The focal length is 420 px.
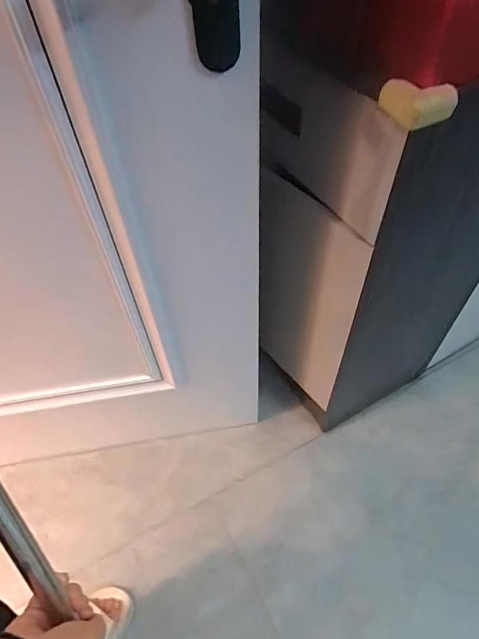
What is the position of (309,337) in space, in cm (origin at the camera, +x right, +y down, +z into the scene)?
(17.6, 4.5, 106.4)

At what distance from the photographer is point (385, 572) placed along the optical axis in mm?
939

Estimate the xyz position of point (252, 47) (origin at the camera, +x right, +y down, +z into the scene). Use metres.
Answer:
(0.013, -0.286, 0.444)

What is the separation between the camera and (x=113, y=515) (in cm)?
101.6

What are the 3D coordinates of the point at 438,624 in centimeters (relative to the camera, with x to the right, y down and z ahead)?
(41.7, 63.9, 88.3)

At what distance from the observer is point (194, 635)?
2.873ft

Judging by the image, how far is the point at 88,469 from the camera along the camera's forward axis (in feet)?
3.544

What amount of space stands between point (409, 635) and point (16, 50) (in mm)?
1178

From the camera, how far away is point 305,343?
108.7 cm

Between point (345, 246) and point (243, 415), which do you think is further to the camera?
point (243, 415)

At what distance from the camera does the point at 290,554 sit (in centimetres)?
95.6

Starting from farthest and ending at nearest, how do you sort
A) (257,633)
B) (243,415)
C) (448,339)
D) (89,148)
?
(448,339) > (243,415) > (257,633) > (89,148)

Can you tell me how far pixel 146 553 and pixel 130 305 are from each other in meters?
0.622

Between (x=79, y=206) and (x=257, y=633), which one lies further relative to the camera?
(x=257, y=633)

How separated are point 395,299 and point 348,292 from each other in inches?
4.31

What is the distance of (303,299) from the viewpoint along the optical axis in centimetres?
99.6

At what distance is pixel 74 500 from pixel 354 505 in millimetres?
685

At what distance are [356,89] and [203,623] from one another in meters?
1.016

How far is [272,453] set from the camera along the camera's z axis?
1.109m

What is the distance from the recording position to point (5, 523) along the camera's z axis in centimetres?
34.6

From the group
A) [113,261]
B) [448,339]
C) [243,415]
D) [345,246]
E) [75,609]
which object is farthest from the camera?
[448,339]

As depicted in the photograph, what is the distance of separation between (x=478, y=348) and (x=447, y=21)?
1.135 metres

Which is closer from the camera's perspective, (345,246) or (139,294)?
(139,294)
